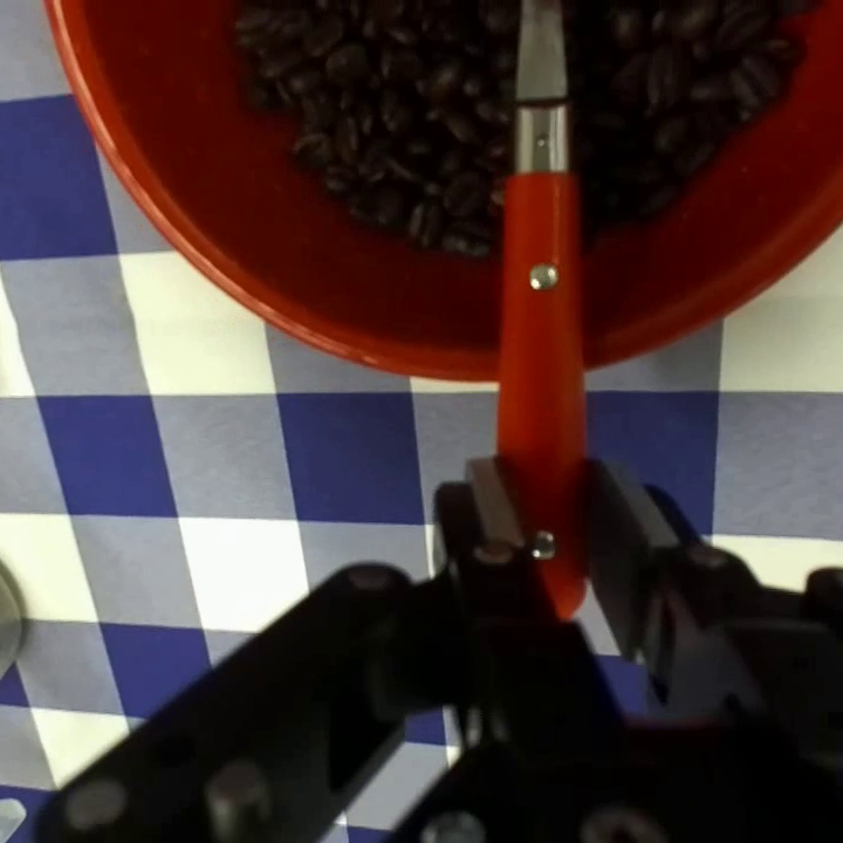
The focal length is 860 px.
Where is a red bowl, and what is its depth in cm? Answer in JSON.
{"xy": [383, 302], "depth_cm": 19.1}
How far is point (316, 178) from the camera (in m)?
0.206
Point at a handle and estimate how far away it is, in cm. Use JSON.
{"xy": [540, 413], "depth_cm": 15.9}
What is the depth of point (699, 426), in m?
0.227
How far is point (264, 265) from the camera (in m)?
0.188
